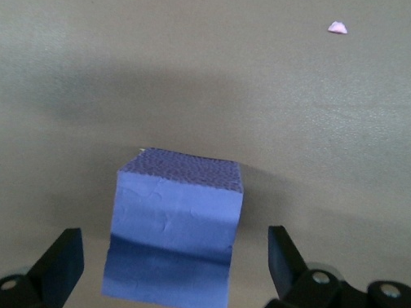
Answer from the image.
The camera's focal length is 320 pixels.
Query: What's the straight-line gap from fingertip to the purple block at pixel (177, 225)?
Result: 2.7 centimeters
